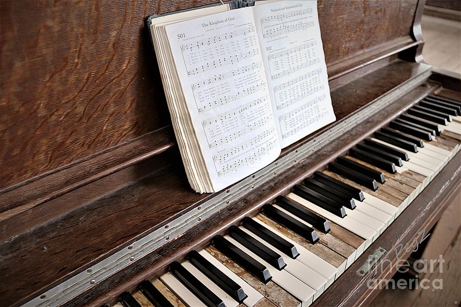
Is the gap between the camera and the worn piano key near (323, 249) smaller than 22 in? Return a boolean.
False
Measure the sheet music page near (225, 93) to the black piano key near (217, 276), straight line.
8.5 in
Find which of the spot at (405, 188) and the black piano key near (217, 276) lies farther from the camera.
The spot at (405, 188)
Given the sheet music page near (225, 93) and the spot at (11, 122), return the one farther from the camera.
The sheet music page near (225, 93)
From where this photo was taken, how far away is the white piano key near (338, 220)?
32.9 in
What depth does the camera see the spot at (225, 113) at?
30.3 in
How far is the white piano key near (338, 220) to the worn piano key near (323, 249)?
2.4 in
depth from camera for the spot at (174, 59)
28.2 in
